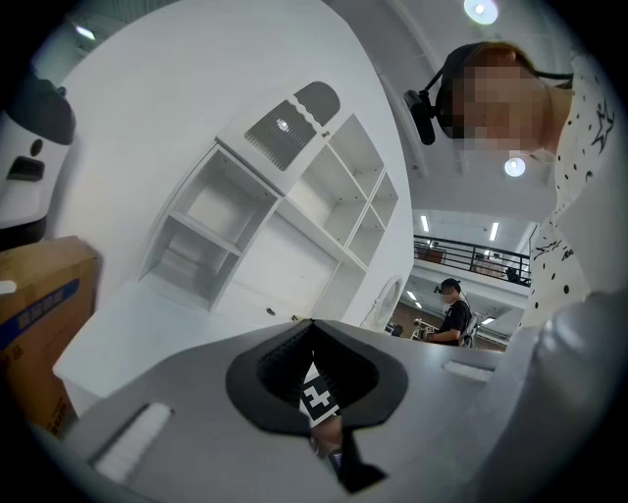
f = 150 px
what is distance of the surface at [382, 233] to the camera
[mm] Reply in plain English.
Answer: Looking through the camera, the surface at [382, 233] is about 940 millimeters away.
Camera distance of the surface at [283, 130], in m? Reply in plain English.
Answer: From the lens, the surface at [283, 130] is about 0.435 meters away.
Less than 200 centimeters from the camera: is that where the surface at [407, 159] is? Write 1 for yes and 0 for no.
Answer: 0
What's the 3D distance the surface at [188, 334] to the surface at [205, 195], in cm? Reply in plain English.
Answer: The surface at [205, 195] lies at a distance from the surface at [188, 334] of about 53.0 centimeters.
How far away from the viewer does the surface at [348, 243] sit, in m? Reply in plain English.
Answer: From the lens, the surface at [348, 243] is about 0.746 meters away.
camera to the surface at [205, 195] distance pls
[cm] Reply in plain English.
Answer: The camera sees the surface at [205, 195] at a depth of 52.8 centimeters.
